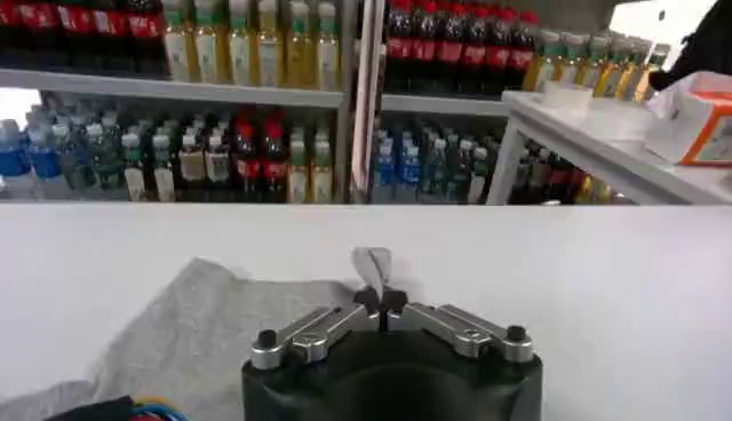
- For this image, determine the depth of the surface at (646, 340).
A. 21.3 centimetres
B. 39.1 centimetres
- A
- What distance separates the surface at (263, 121) from the surface at (89, 386)?
A. 102.5 centimetres
B. 163.3 centimetres
C. 259.9 centimetres
D. 64.4 centimetres
- A
- what is distance between the surface at (30, 221) and the surface at (246, 228)
A. 14.0 centimetres
B. 24.1 centimetres
- A
- What's the depth to the surface at (30, 221)?
A. 14.1 centimetres
B. 44.2 centimetres
C. 78.1 centimetres
D. 25.0 centimetres
- D
- How far does the camera sit from the surface at (458, 217)?
A. 51.8 centimetres
B. 31.5 centimetres
C. 19.1 centimetres
- B
- i need the depth for the surface at (452, 89)
A. 180.3 centimetres
B. 304.1 centimetres
C. 106.9 centimetres
- C
- Camera-to-surface at (246, 228) range?
A. 113.1 centimetres
B. 26.9 centimetres
C. 70.1 centimetres
D. 43.4 centimetres
- B
